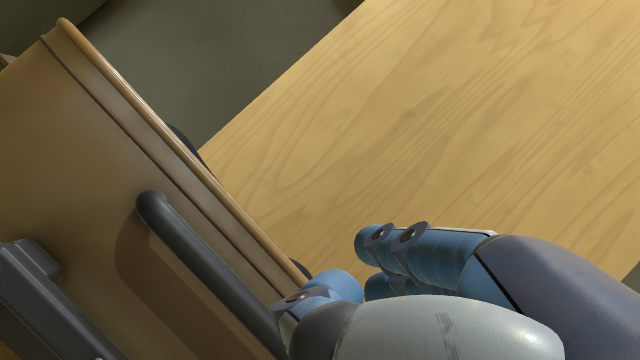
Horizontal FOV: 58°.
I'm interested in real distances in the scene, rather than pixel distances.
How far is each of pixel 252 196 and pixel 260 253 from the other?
2.591 feet

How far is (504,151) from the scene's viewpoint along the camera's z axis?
120.8cm

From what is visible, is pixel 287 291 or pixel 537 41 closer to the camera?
pixel 287 291

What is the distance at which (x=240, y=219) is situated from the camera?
12.41 inches

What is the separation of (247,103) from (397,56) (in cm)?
164.5

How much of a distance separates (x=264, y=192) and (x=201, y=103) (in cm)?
167.1

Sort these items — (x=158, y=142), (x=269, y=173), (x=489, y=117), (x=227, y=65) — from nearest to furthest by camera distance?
(x=158, y=142), (x=269, y=173), (x=489, y=117), (x=227, y=65)

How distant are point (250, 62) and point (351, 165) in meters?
1.703

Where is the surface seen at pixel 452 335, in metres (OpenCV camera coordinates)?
(0.019, 0.022, 0.081)

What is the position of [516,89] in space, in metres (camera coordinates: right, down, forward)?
(0.415, -0.191, 1.209)

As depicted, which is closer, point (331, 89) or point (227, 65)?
point (331, 89)

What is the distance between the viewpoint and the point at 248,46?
2708 millimetres

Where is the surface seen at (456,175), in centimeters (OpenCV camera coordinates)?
(28.3, -0.9, 118.8)

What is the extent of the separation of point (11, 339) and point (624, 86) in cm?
128.2

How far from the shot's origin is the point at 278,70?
274.1cm

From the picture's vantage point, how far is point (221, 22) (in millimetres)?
2678

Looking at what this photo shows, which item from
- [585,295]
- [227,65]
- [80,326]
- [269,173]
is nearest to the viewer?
[585,295]

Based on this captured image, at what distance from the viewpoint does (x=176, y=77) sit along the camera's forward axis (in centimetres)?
264.5

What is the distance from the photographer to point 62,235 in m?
0.302

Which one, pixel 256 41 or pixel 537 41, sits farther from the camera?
pixel 256 41

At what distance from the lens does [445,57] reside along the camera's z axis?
1.174m

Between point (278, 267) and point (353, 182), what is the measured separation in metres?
0.829

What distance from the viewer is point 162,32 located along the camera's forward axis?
262.5 centimetres
